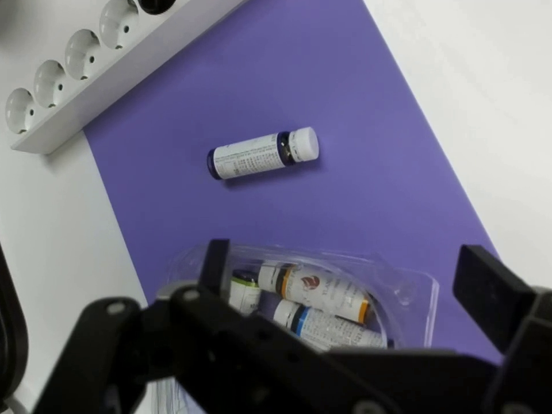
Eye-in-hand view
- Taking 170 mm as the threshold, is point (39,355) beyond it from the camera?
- yes
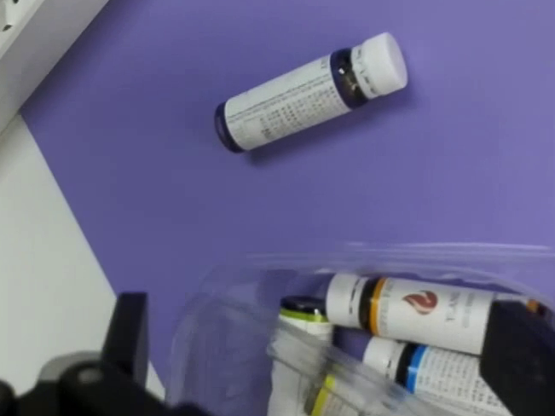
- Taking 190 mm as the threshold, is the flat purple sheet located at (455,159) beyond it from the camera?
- yes
